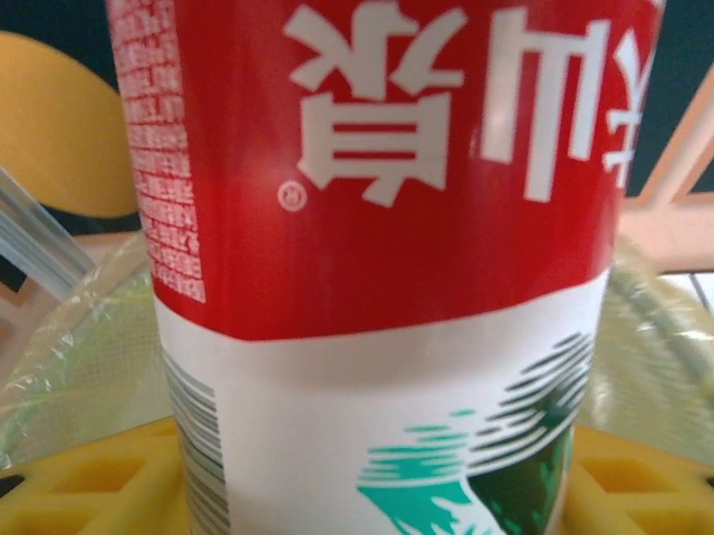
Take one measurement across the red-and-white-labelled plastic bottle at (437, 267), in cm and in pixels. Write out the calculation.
Actual size ≈ 6.2 cm
Opposite edges: (152, 267), (608, 267)
Size in the image = 608 - 152 = 456 px
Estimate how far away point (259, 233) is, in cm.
4.9
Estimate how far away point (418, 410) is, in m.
0.051
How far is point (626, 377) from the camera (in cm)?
16.4
